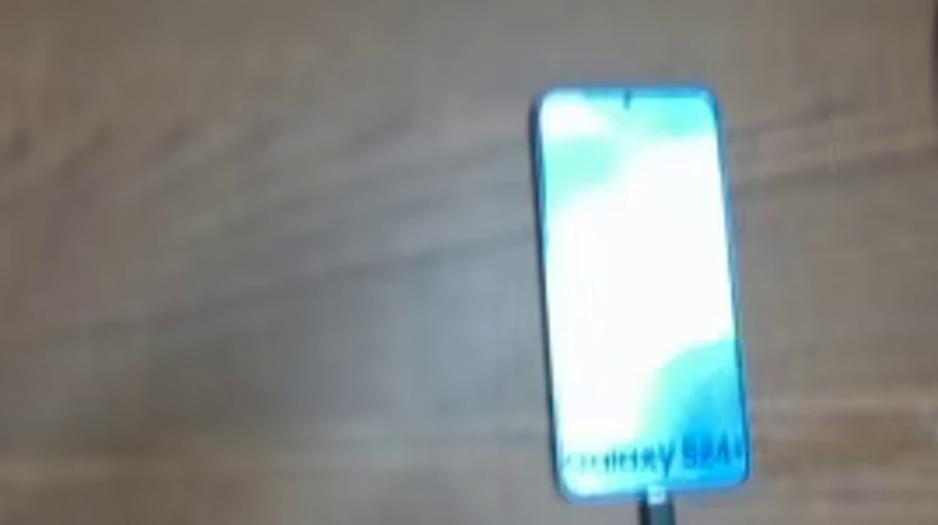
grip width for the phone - 3.0in.
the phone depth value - 17.8in.
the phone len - 6.3in.
